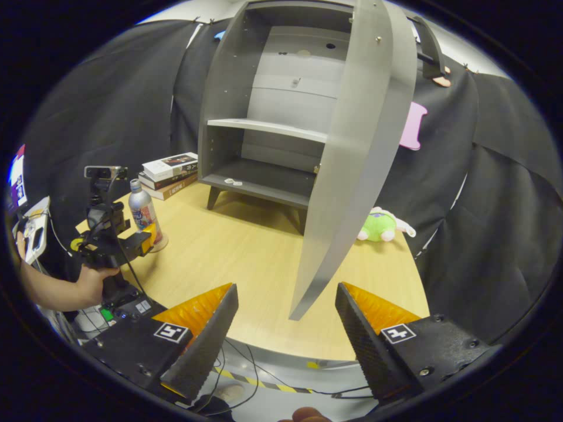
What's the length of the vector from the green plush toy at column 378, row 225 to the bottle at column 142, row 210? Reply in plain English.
My estimate is 644 mm.
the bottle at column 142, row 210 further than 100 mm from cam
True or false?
true
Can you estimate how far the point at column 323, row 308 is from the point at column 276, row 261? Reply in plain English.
Approximately 170 mm.
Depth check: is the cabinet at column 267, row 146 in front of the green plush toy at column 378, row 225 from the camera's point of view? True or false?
false
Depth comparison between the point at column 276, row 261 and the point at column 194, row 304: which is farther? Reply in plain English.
The point at column 276, row 261 lies farther out.
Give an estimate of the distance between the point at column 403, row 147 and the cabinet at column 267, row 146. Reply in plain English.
roughly 594 mm
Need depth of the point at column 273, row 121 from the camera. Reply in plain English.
It's about 586 mm away.
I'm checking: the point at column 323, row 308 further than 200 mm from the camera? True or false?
true
